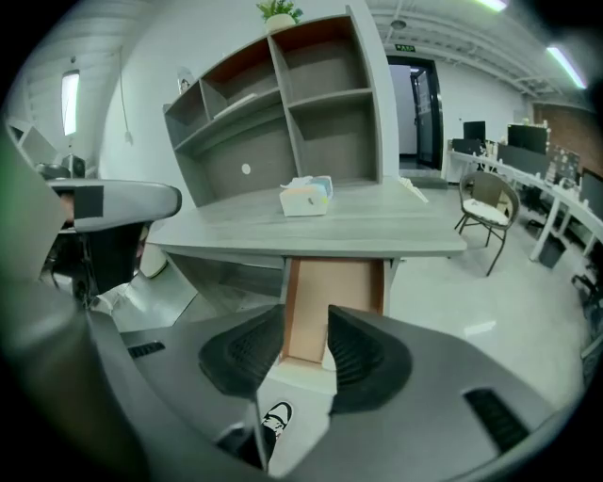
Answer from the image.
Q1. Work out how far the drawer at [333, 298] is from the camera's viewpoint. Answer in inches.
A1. About 10.9 inches

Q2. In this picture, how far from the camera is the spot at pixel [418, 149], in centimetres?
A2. About 246.5 centimetres

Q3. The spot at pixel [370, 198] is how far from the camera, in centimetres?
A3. About 29.6 centimetres

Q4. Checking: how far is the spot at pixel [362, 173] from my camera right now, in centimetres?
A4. About 47.7 centimetres

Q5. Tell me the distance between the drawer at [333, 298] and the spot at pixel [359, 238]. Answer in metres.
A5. About 0.158 metres

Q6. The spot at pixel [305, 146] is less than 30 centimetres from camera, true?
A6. No

